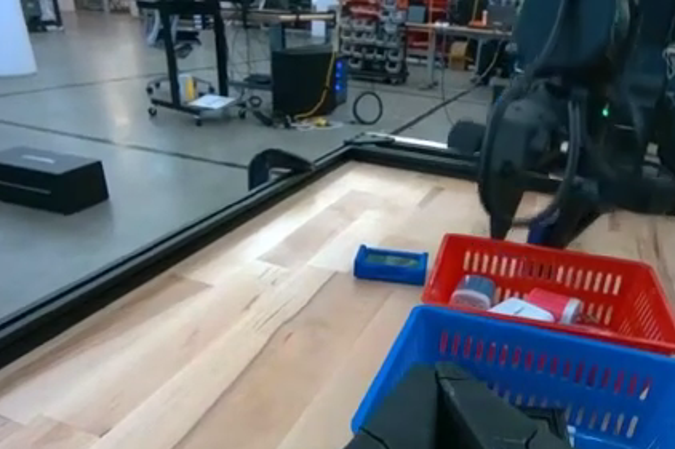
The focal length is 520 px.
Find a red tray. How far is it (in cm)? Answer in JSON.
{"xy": [631, 320], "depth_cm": 36.3}
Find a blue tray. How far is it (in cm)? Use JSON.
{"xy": [631, 397], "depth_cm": 28.6}
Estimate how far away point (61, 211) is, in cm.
262.7
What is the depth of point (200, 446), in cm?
27.5
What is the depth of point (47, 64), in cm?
529.0
